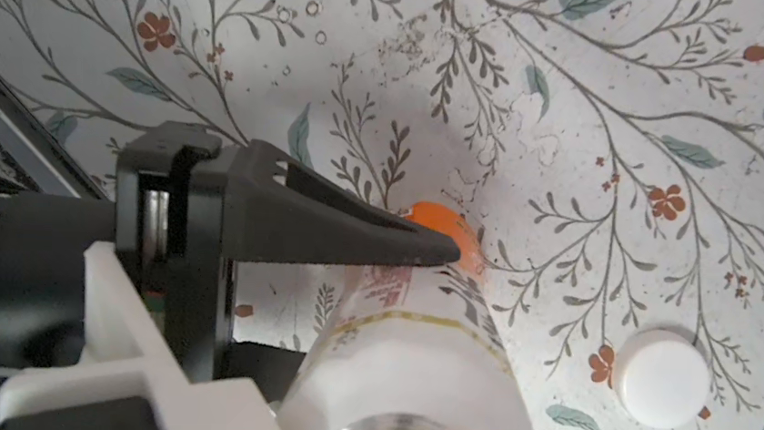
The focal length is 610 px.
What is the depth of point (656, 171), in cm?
26.7
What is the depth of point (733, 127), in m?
0.262
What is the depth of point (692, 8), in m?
0.256
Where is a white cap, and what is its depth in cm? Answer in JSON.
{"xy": [658, 365], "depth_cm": 26.9}
